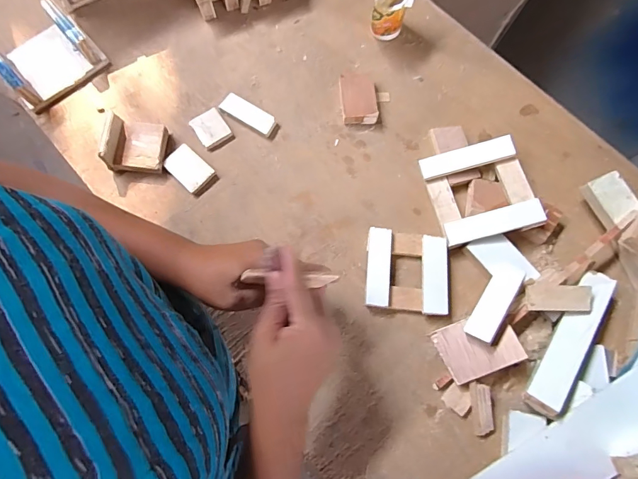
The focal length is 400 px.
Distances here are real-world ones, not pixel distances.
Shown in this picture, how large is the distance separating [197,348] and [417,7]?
534mm

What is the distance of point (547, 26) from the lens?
2.595 ft

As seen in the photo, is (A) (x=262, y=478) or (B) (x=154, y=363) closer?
(B) (x=154, y=363)

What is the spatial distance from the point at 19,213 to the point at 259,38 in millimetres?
420

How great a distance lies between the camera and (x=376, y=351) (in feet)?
1.497

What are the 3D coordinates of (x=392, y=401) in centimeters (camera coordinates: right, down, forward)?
(7.9, 17.7, 44.2)

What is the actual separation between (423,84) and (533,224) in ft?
0.764

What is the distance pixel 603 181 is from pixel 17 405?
0.569 m

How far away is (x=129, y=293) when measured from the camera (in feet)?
0.953

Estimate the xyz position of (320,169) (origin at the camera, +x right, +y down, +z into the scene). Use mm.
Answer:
(2, -88, 508)

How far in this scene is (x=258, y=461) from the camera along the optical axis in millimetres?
318

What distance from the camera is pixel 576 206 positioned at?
50.1 centimetres

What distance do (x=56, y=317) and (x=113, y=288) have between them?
0.166 ft

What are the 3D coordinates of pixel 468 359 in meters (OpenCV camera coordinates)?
(0.157, 0.127, 0.432)

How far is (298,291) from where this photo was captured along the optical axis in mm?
340

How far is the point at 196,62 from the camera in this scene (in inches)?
21.78

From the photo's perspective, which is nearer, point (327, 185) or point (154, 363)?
point (154, 363)

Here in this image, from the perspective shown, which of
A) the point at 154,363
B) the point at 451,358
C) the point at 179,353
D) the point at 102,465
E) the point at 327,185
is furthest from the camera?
the point at 327,185

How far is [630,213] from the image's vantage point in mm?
461

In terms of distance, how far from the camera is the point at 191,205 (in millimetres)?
494

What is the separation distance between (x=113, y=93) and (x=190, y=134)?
124 millimetres

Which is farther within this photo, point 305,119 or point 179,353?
point 305,119

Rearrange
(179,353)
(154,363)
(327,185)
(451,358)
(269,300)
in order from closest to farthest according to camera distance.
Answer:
1. (154,363)
2. (179,353)
3. (269,300)
4. (451,358)
5. (327,185)
